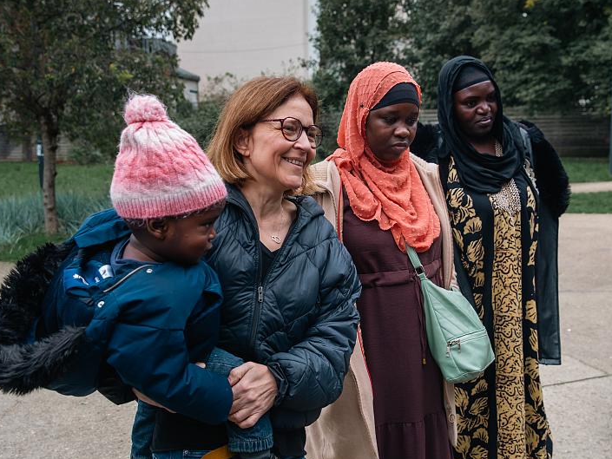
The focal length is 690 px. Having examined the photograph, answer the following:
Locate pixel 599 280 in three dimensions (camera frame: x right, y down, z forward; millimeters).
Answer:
(3269, 571, 7653)

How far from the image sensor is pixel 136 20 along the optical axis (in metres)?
9.32

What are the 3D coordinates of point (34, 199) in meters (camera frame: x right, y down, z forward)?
(-4.36, -0.47, 11.25)

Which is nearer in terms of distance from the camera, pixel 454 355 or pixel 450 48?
pixel 454 355

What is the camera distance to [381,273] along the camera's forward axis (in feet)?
8.66

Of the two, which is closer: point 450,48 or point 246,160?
point 246,160

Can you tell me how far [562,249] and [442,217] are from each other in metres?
7.14

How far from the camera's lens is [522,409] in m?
3.03

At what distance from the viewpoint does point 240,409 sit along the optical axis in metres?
1.75

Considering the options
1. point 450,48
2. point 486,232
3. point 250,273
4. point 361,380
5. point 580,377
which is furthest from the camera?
point 450,48

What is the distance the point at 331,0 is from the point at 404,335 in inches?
756

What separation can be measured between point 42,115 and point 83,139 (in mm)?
687

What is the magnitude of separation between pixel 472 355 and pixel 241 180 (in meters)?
1.16

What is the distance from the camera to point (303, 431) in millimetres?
1982

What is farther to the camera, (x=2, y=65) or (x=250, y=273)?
(x=2, y=65)

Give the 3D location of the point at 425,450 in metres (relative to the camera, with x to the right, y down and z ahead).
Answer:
(0.47, 0.86, 2.69)

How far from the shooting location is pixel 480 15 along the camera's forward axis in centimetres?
2442

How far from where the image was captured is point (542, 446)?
310 centimetres

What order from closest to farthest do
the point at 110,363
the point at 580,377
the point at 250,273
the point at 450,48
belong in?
the point at 110,363, the point at 250,273, the point at 580,377, the point at 450,48

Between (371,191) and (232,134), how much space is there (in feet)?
2.56

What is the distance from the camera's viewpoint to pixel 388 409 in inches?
104

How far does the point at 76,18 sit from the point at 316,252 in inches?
315

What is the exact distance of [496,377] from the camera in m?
3.02
